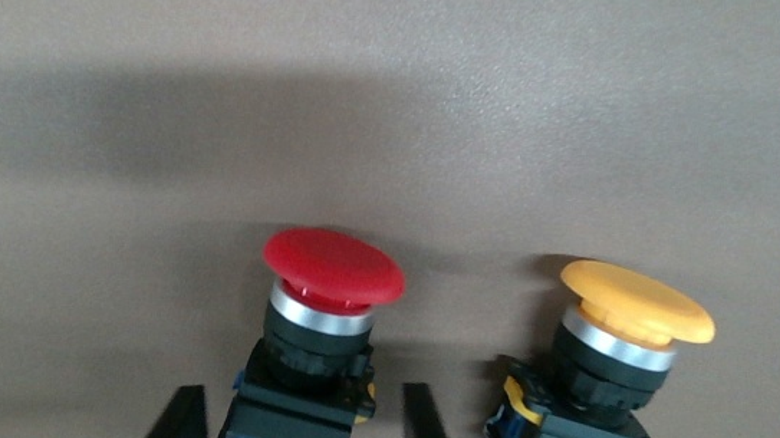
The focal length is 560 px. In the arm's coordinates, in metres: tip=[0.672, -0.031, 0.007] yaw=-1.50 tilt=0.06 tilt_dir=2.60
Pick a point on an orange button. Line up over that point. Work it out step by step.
Orange button: pixel (609, 371)
Where the gripper would land: (302, 409)
Error right in the image ≈ 0.081 m
Error up in the image ≈ 0.018 m
Image right, in the arm's axes = (cos(yaw), sin(yaw)) = (cos(-1.50), sin(-1.50)) = (0.071, -0.997)
Image up, in the arm's axes = (-sin(yaw), cos(yaw)) = (0.997, 0.071)
Move = error right × image right + error up × image up = 0.081 × (0.071, -0.997) + 0.018 × (0.997, 0.071) = (0.024, -0.079) m
Goal = tip + move = (0.672, -0.031) + (0.024, -0.079) = (0.696, -0.110) m
Distance to move = √(0.024² + (-0.079)²) = 0.083 m
Lined up to begin with (within 0.02 m)? 0.083 ≥ 0.02, so no
